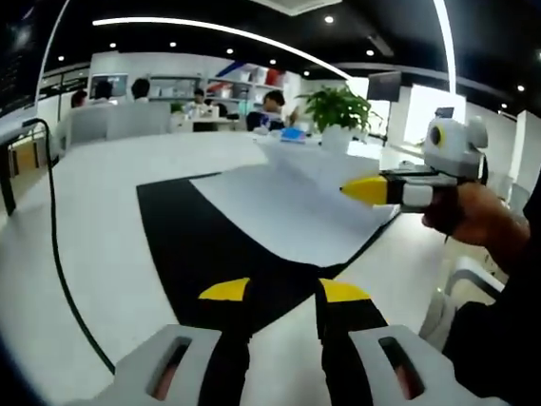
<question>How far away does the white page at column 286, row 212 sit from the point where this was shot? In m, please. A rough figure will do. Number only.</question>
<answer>0.28</answer>
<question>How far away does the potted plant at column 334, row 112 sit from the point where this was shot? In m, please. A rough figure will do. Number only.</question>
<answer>0.77</answer>
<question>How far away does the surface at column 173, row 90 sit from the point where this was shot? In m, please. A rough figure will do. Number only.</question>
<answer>3.97</answer>
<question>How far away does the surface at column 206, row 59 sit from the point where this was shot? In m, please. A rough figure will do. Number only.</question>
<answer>4.14</answer>
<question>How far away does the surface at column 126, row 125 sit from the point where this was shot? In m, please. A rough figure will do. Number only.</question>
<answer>0.90</answer>
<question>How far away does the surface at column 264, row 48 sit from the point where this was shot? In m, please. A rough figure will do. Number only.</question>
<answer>4.40</answer>
